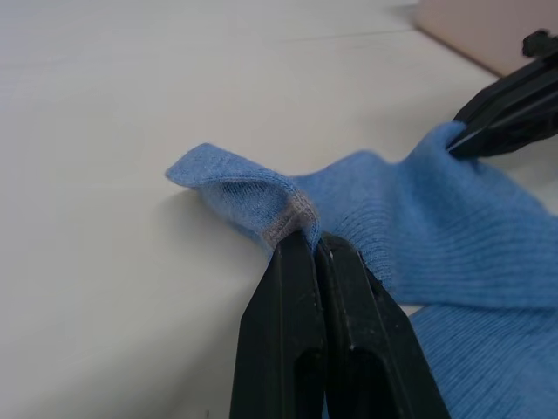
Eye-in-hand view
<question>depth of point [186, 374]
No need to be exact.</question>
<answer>about 10 cm</answer>
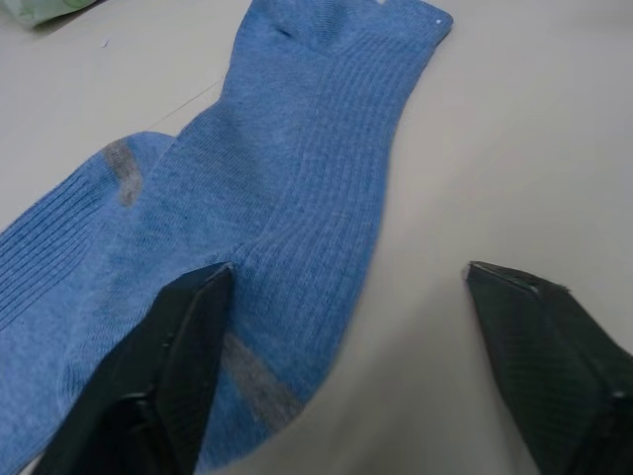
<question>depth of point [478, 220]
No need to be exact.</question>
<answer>about 11 cm</answer>
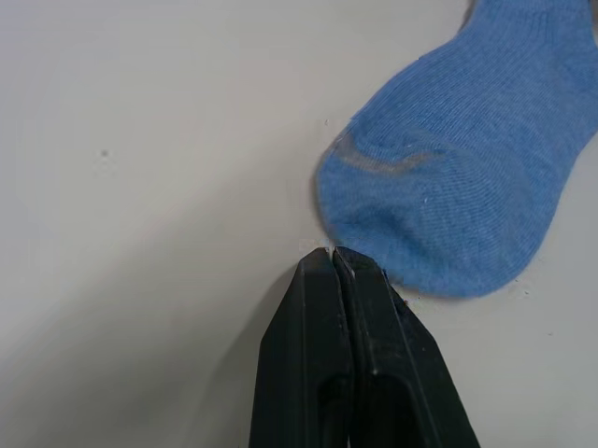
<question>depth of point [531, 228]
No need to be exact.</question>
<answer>about 11 cm</answer>
